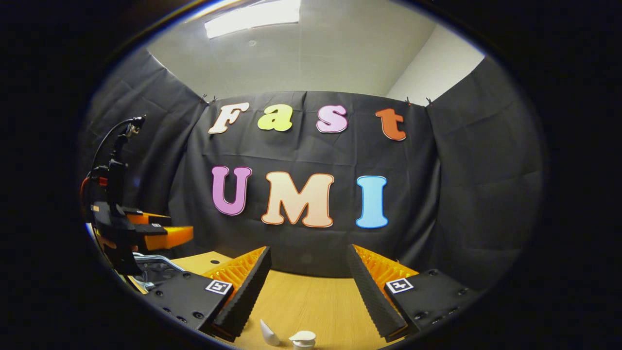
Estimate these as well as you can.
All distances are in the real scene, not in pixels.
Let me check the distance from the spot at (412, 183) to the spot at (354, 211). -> 15.6 inches
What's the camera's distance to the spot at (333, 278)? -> 26.8 inches
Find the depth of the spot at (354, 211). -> 30.2 inches
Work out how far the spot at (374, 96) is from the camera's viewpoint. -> 37.8 inches
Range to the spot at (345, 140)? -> 35.1 inches
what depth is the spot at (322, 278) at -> 27.0 inches
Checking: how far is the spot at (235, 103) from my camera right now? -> 41.5 inches
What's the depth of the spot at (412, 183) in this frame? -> 30.1 inches
